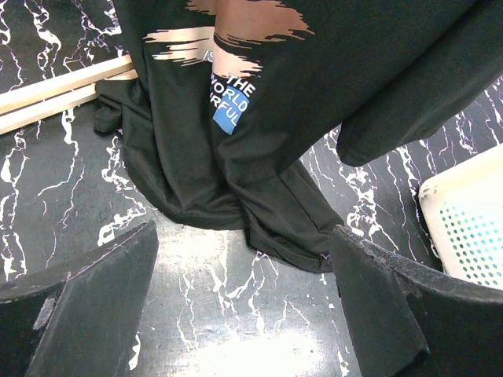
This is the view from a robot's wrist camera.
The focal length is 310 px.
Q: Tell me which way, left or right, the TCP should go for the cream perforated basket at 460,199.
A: Right
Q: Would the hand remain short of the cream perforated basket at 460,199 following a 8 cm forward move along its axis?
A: Yes
